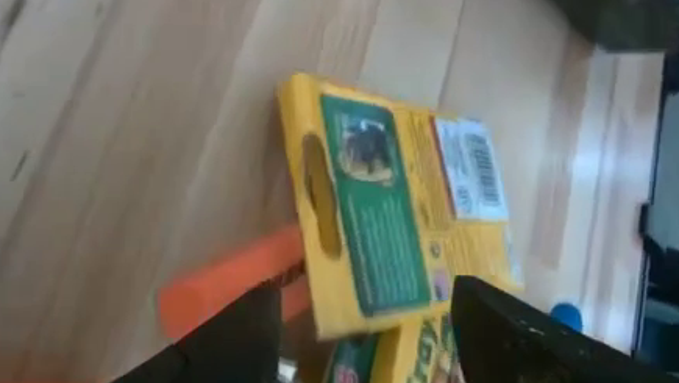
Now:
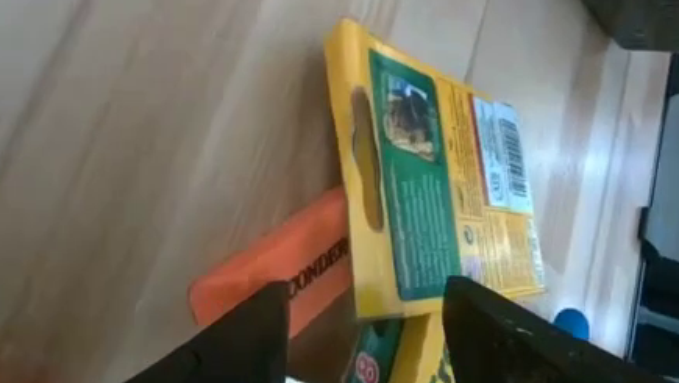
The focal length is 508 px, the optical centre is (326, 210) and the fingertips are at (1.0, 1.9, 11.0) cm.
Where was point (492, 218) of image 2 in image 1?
[461, 230]
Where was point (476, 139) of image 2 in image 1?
[440, 158]
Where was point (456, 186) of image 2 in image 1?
[420, 206]
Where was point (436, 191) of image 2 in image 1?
[397, 213]
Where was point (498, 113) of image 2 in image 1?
[465, 129]
